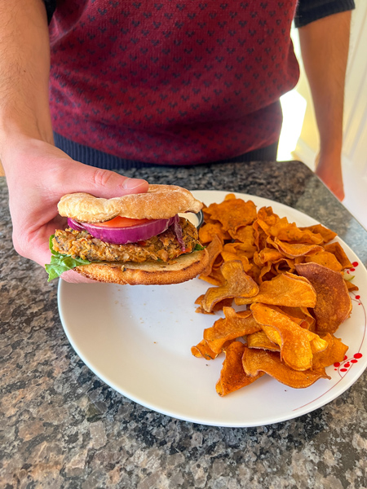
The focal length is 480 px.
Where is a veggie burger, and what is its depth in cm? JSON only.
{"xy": [129, 237], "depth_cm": 35.1}
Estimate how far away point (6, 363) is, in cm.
34.0
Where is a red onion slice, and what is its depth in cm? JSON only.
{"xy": [124, 231], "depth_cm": 34.6}
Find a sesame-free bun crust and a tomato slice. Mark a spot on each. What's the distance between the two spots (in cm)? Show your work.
Sesame-free bun crust: at (130, 204), depth ≈ 33.2 cm
Tomato slice: at (122, 222), depth ≈ 34.6 cm
Gap across the image ≈ 1.3 cm
Depth gap = 34.6 - 33.2 = 1.4 cm
Distance = sqrt(gap across the image^2 + depth gap^2) = sqrt(1.3^2 + 1.4^2) = 1.9 cm
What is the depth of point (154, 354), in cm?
35.5
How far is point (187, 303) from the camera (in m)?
0.400
